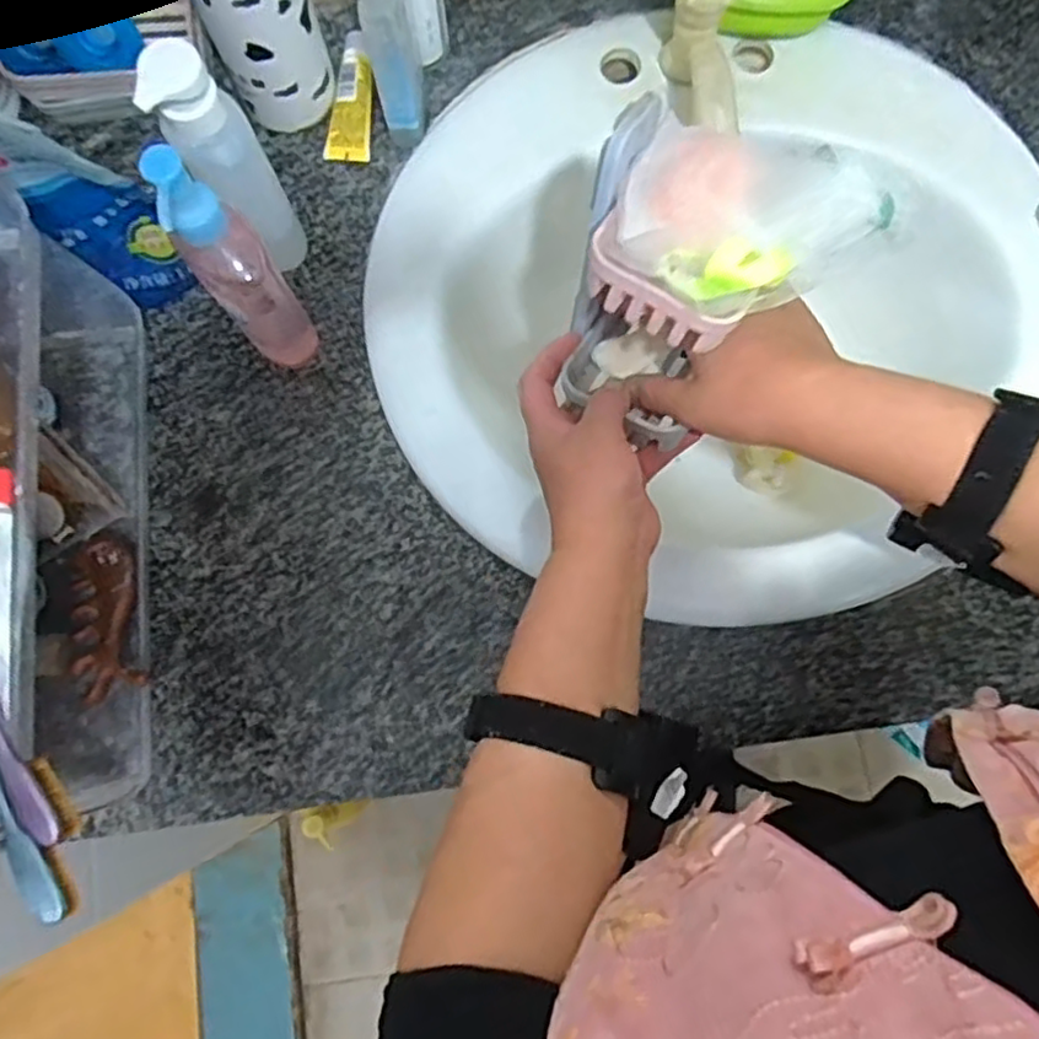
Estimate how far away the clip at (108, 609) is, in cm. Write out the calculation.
Opposite edges: (91, 537), (106, 697)
Physical size ≈ 10.1 cm
Apparent size = √((106 - 91)² + (697 - 537)²) = 161 px
Focal length ≈ 780 px
Distance = focal length · physical size / apparent size = 780 · 10.1 / 161 = 48.9 cm
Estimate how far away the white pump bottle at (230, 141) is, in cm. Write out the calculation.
Opposite edges: (142, 49), (307, 254)
Physical size ≈ 15.8 cm
Apparent size = √((307 - 142)² + (254 - 49)²) = 263 px
Distance = focal length · physical size / apparent size = 780 · 15.8 / 263 = 46.9 cm
